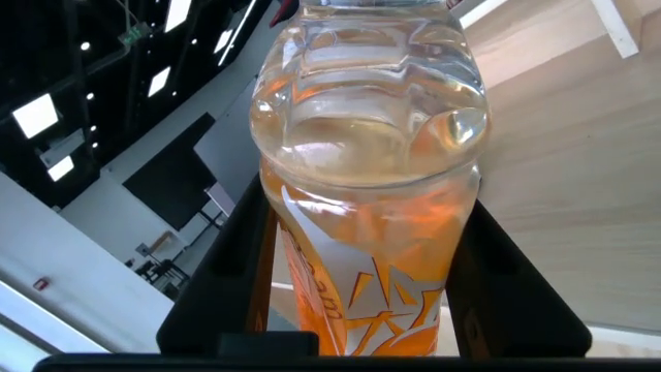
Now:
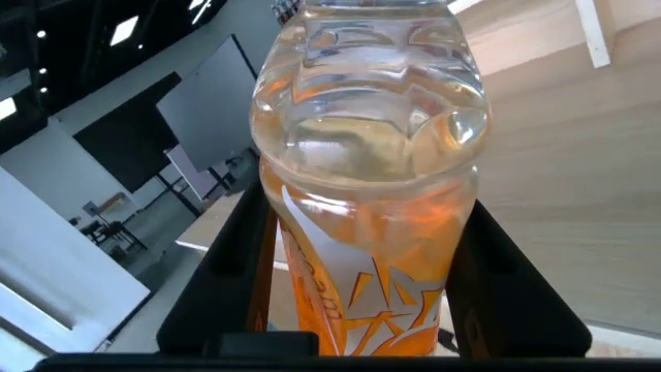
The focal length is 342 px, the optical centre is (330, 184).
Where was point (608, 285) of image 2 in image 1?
out of view
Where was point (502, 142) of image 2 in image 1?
[530, 146]
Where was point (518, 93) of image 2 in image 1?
[542, 94]
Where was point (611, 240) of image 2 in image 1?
[659, 240]
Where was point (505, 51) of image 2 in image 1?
[523, 53]
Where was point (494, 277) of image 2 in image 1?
on the gripper
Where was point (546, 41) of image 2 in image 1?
[565, 38]
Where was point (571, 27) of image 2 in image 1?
[589, 21]
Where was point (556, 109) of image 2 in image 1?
[583, 106]
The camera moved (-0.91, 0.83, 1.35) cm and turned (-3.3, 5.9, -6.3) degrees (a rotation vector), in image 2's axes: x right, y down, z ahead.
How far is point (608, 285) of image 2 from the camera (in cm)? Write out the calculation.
Same point in image 1: out of view, so can't triangulate
Depth by eye ≈ 25.6 cm
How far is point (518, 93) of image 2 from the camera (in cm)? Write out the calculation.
Same point in image 1: (542, 94)
Lens distortion: small
Without the rotation = (542, 94) rotated by (3.3, -5.9, 6.3) degrees = (508, 100)
Parallax in x = 508 - 518 = -10 px
Pixels from centre = 508 - 330 = 178 px
Depth = (focal length · move right - pixels from centre · move ahead) / parallax = (342 · (-0.91) - 178 · 1.35) / (-10) = (-311.22 - 240.3) / (-10) = -551.52 / (-10) = 55.2 cm
